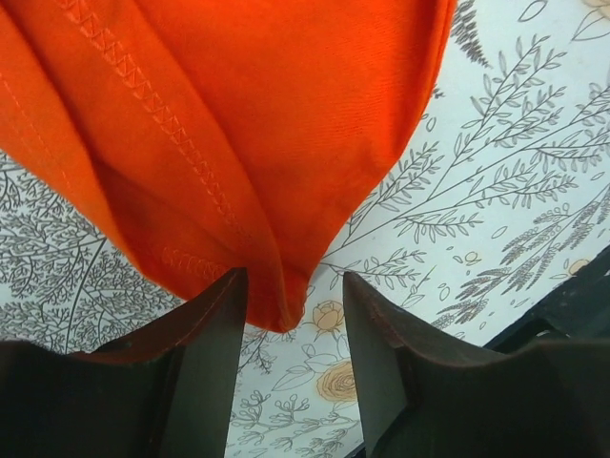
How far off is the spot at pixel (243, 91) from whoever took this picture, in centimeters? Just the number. 11.6
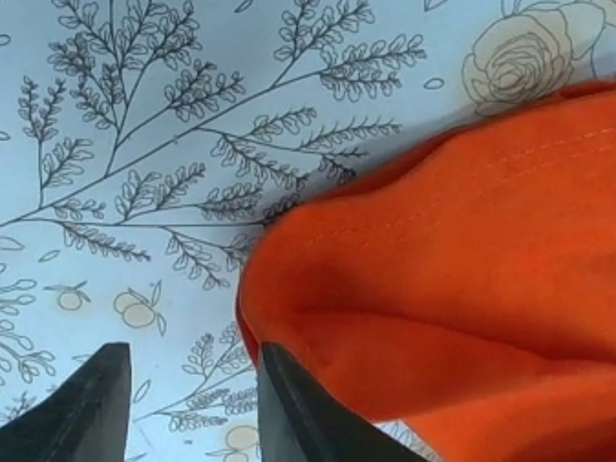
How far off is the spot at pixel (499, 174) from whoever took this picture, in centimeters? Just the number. 19.3
